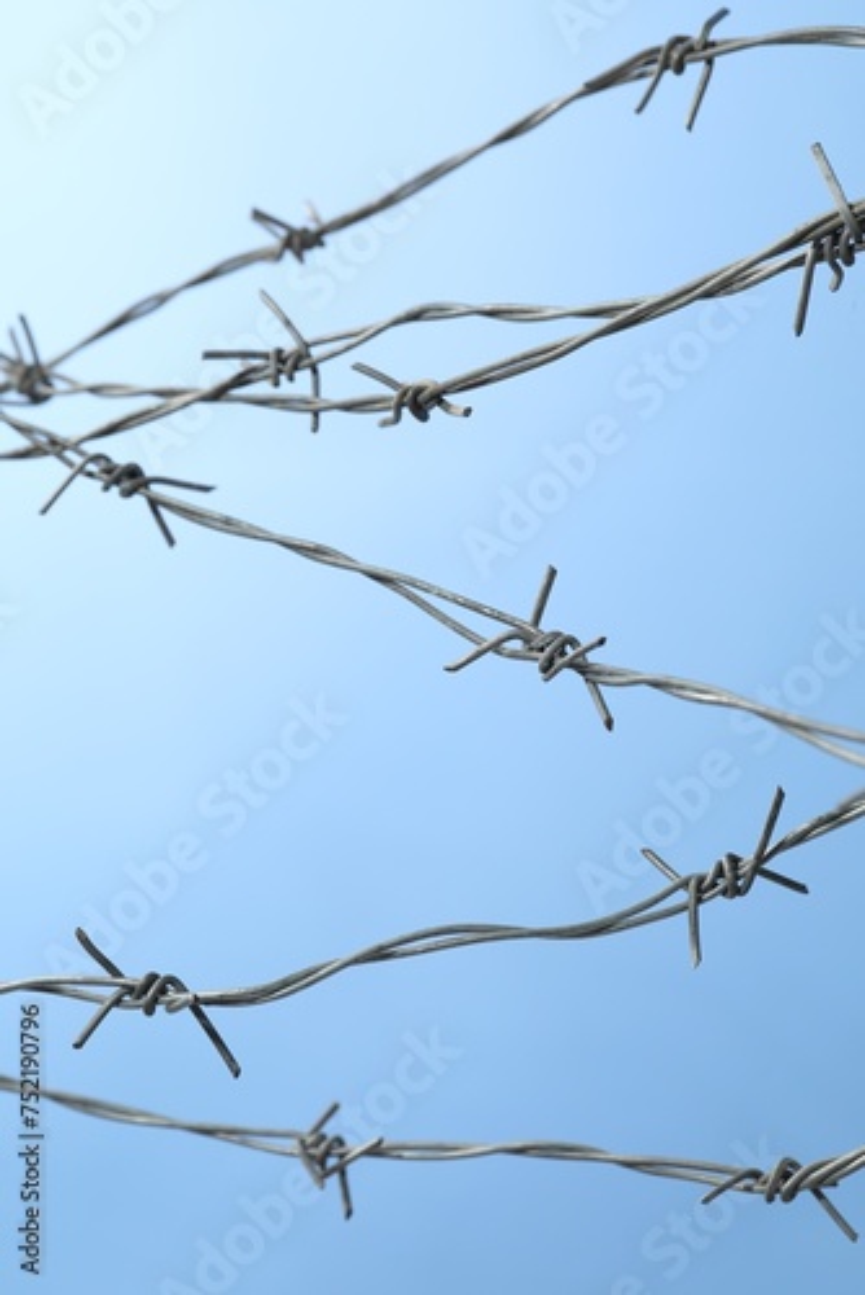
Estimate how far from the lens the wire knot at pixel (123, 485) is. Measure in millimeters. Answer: 675
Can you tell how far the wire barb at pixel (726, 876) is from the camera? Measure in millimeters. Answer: 602
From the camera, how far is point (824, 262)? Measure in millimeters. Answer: 594
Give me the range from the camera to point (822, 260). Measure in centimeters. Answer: 59.3
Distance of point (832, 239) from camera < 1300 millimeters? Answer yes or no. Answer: yes
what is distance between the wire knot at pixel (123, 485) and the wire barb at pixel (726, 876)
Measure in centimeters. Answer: 16.1
